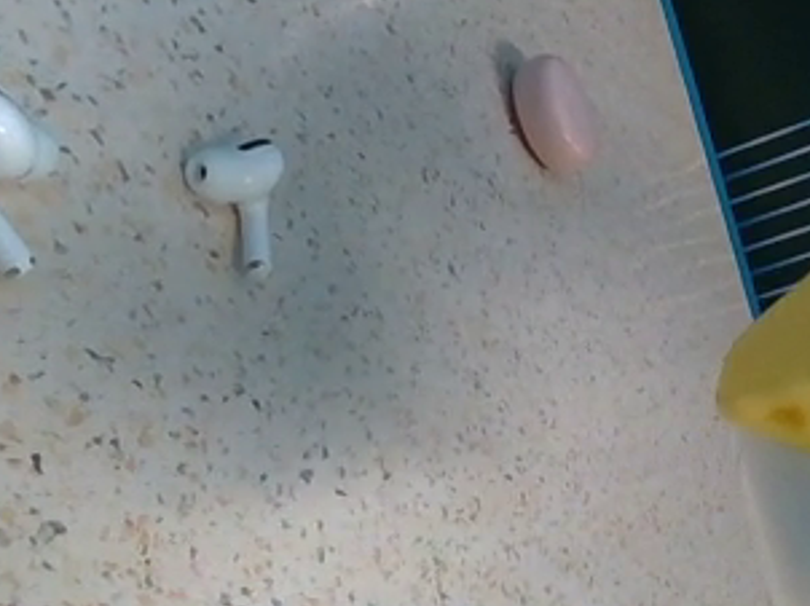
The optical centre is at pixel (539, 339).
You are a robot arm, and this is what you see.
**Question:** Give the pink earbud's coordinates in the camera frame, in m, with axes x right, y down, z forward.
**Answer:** [0.005, -0.089, 0.412]

